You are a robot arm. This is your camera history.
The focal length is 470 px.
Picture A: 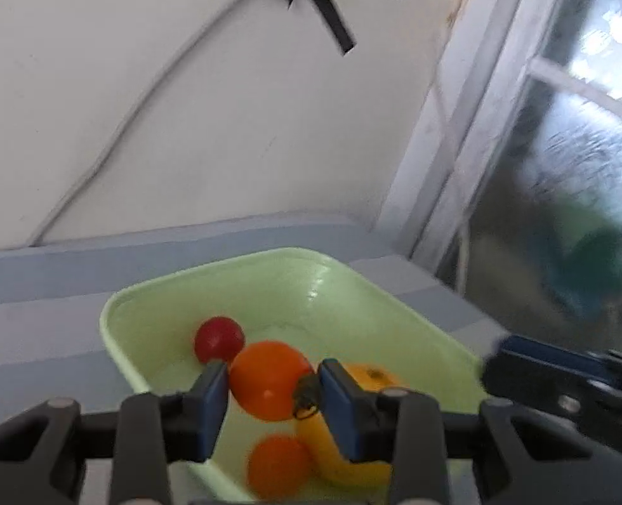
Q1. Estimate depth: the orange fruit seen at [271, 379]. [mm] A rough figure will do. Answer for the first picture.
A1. 141

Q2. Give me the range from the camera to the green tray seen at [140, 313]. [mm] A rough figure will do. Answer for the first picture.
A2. 230

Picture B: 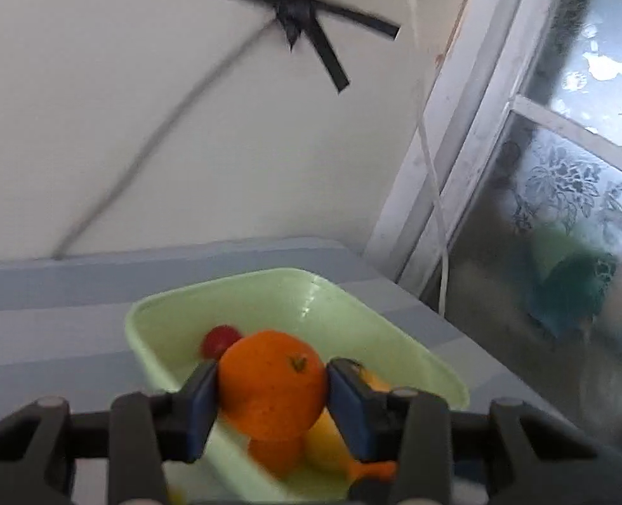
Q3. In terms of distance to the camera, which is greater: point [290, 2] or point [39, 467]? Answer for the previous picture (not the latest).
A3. point [290, 2]

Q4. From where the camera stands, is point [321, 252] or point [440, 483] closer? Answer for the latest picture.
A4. point [440, 483]

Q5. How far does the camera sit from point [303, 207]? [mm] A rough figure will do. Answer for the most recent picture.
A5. 538

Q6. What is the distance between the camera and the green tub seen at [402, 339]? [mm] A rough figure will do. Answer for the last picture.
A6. 322

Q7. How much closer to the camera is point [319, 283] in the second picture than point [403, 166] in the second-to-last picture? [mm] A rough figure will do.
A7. 219

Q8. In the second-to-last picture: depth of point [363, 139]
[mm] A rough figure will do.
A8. 509

